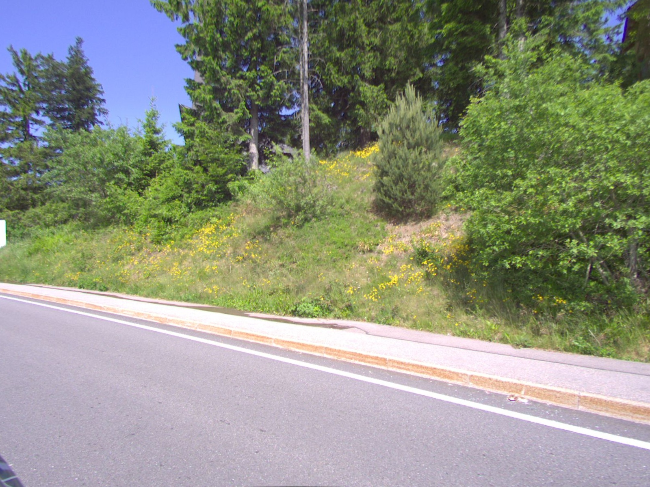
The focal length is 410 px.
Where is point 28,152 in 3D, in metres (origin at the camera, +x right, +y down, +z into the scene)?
(-29.75, -8.91, 38.75)

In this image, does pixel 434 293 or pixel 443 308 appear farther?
pixel 434 293

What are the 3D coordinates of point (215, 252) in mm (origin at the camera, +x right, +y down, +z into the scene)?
(-3892, 298, 14122)

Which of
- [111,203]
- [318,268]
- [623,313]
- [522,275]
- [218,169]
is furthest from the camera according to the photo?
[111,203]

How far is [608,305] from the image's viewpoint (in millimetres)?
7147

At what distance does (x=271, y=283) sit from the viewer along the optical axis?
436 inches

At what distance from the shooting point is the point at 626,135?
19.8 feet

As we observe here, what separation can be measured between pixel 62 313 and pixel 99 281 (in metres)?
5.52

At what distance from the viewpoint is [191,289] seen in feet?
40.4

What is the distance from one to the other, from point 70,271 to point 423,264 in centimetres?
1559

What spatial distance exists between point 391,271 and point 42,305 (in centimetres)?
986

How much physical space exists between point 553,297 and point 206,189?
14209mm

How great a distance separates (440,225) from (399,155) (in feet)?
7.81

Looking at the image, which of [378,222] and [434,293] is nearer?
[434,293]

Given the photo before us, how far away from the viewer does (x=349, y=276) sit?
413 inches

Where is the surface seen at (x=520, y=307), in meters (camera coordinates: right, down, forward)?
(3.62, 1.15, 7.80)

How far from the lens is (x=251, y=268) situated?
12.1 meters

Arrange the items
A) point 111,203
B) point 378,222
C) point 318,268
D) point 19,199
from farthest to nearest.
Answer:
point 19,199 > point 111,203 > point 378,222 > point 318,268

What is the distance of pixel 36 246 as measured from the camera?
22.3 metres

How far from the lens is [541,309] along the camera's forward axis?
7411 millimetres

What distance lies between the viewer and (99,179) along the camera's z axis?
20.1 m

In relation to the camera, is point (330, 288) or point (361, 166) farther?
point (361, 166)

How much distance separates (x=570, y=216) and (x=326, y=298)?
5.20 metres
